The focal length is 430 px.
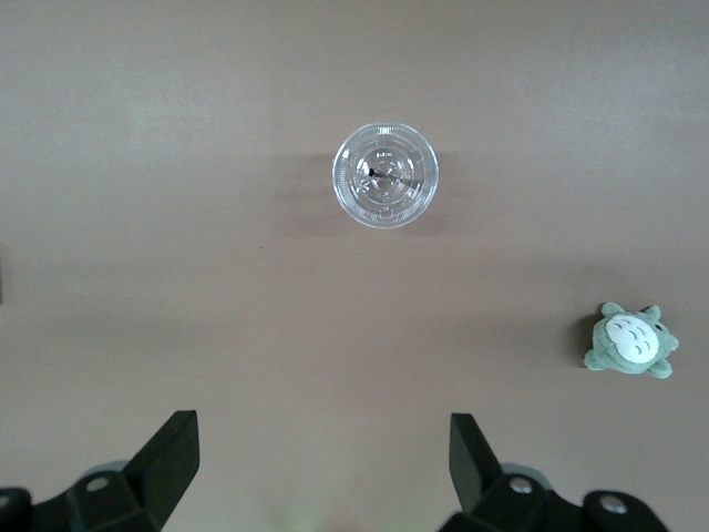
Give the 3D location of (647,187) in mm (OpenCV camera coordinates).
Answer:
(364, -100, 533)

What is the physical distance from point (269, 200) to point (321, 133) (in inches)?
4.18

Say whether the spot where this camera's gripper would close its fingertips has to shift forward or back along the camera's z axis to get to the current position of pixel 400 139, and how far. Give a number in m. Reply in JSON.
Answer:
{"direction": "forward", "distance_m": 0.228}

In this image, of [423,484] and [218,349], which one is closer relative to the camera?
[218,349]

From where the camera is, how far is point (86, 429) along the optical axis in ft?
2.063

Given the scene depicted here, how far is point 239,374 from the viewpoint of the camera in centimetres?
60.3

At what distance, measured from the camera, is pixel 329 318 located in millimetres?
581

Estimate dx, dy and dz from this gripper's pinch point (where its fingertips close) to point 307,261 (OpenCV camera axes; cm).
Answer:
(-5.5, -6.9, 40.1)

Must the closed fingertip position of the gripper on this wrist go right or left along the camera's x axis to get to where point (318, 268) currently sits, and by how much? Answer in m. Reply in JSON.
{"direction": "left", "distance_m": 0.040}

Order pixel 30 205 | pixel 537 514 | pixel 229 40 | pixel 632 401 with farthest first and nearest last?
pixel 632 401, pixel 30 205, pixel 229 40, pixel 537 514

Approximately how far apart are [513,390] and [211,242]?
46.0 cm

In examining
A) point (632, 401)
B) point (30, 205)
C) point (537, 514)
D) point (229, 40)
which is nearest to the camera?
point (537, 514)

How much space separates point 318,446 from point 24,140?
1.856 ft

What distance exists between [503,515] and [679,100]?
60.3 centimetres

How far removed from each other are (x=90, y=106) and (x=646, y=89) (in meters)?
0.679

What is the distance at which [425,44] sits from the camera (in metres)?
0.503

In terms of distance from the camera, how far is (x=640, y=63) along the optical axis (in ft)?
1.646

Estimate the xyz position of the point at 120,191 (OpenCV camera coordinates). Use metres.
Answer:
(-0.307, -0.099, 0.551)

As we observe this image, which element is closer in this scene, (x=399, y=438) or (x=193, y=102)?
(x=193, y=102)

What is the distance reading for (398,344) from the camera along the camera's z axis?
58.7 centimetres

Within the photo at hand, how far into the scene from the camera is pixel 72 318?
1.940 ft

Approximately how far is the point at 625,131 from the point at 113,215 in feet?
2.151

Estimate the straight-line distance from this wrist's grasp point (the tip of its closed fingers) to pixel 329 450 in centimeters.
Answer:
50.8

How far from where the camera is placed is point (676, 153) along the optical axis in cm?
52.3

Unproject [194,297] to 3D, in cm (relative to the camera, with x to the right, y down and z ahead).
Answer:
(-22.1, 4.0, 58.0)

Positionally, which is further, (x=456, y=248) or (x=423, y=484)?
(x=423, y=484)

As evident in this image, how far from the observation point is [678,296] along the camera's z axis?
1.842ft
